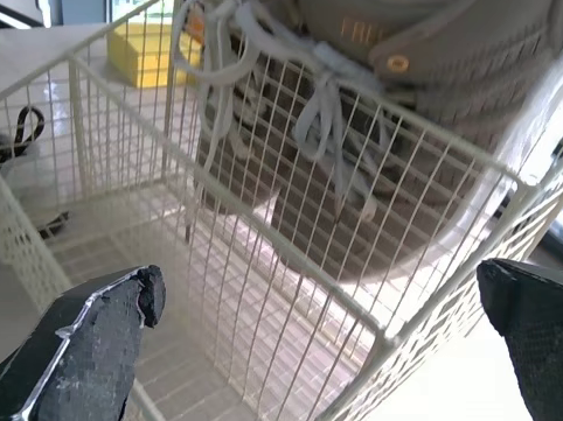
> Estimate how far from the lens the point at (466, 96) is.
That's 182 millimeters.
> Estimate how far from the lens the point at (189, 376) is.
That's 274 millimeters.
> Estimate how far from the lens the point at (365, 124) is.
That's 215 millimeters.
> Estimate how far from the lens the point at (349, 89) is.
That's 207 millimeters.
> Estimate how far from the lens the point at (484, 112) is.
That's 185 millimeters.
